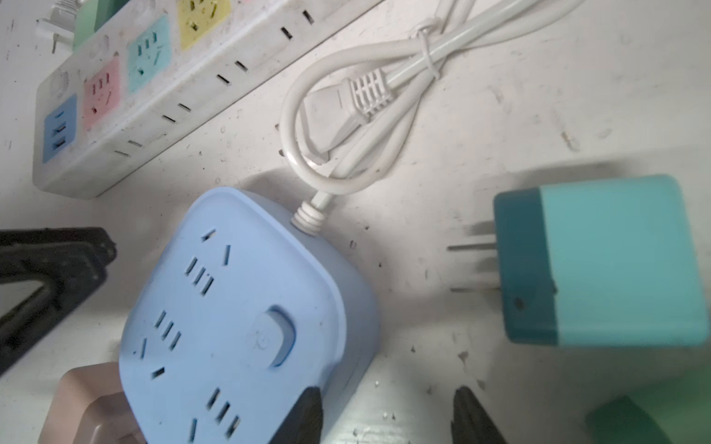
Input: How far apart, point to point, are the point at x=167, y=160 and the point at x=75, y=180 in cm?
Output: 6.0
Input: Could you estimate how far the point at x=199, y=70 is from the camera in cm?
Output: 16.4
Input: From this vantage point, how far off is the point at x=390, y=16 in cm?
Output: 14.8
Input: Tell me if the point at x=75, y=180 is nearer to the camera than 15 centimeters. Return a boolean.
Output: False
